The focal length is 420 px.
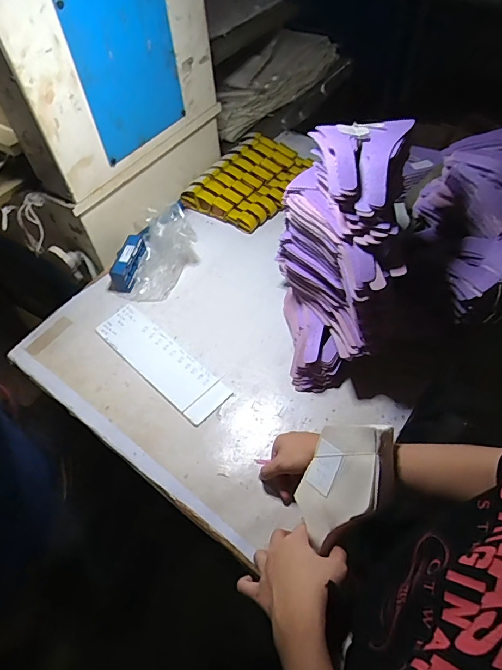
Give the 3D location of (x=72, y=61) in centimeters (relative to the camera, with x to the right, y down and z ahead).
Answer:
(-30.6, -46.7, 72.6)

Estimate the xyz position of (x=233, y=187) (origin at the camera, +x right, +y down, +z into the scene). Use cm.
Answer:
(-4.3, -37.2, 106.9)

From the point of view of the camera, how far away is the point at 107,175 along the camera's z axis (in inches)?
34.51

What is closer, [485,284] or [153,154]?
[485,284]

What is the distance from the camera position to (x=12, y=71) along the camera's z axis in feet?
2.148

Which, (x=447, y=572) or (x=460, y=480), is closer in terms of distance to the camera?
(x=447, y=572)

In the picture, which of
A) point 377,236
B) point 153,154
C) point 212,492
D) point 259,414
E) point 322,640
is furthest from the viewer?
point 153,154

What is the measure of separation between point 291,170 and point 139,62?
43.5cm

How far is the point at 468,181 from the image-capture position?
2.412 ft

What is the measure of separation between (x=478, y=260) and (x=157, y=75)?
2.418ft

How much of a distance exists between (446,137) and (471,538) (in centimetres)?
166.2

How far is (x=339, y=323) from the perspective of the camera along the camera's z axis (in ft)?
2.366

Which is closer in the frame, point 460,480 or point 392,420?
point 460,480

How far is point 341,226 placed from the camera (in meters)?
0.617

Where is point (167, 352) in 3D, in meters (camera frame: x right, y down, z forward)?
(-0.166, 0.035, 0.843)

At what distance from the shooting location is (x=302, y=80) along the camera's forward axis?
154.4 cm

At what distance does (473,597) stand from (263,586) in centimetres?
24.8

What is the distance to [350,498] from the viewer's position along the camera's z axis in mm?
503

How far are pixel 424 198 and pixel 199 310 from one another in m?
0.507

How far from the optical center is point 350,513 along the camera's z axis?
1.628 feet

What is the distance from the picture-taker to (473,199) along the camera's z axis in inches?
29.33

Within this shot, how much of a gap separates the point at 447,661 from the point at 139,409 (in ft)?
2.004

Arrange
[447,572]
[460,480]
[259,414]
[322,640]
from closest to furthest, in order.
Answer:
[447,572]
[322,640]
[460,480]
[259,414]
